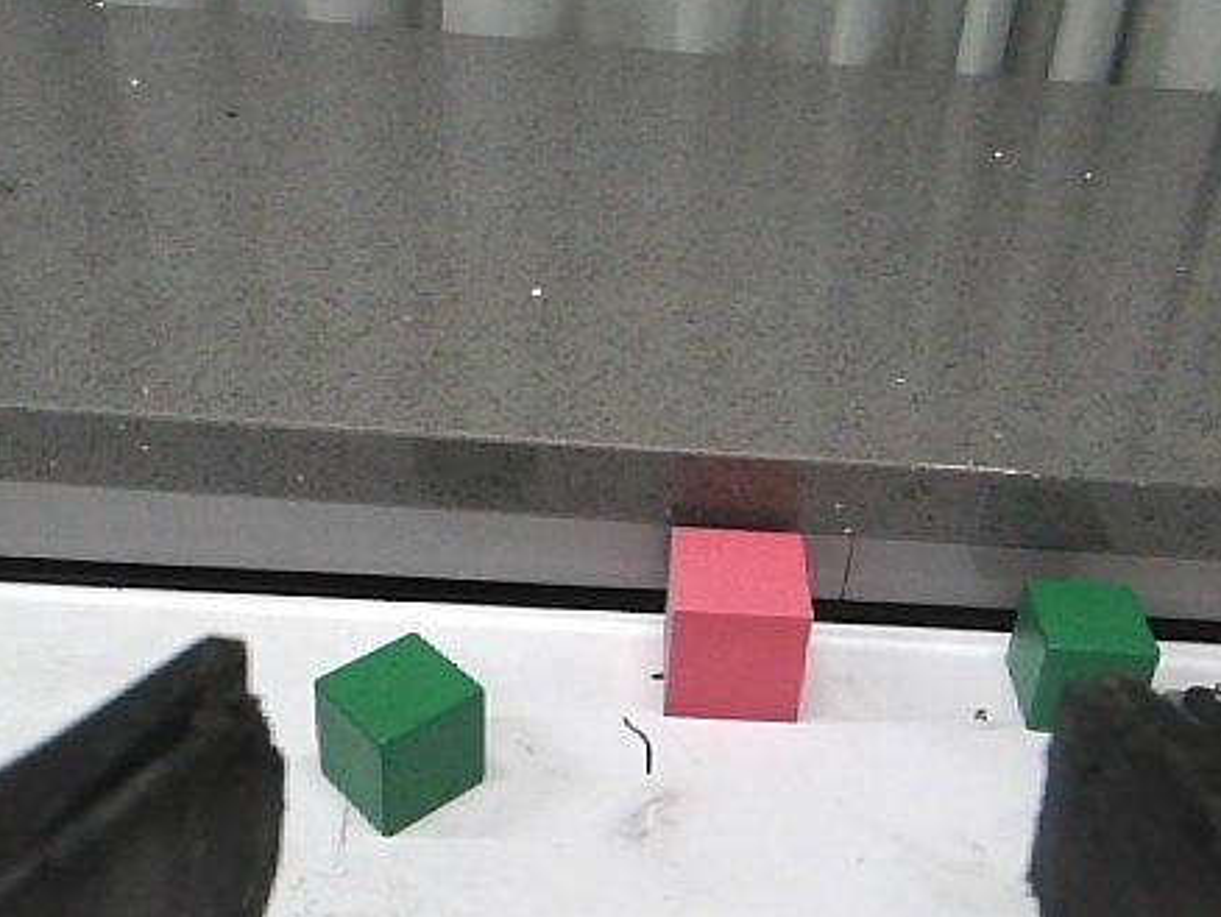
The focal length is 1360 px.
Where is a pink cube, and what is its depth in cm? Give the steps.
Location: (737, 583)
Edge pixels: (734, 718), (743, 532)
Size in pixels = sqrt((743 - 734)^2 + (718 - 532)^2) = 186 px
Real size: about 8.2 cm
Depth = focal length * real size / size in pixels = 1360 * 8.2 / 186 = 60.0 cm
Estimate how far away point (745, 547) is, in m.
0.61
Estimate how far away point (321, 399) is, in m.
0.62
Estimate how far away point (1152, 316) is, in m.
0.76
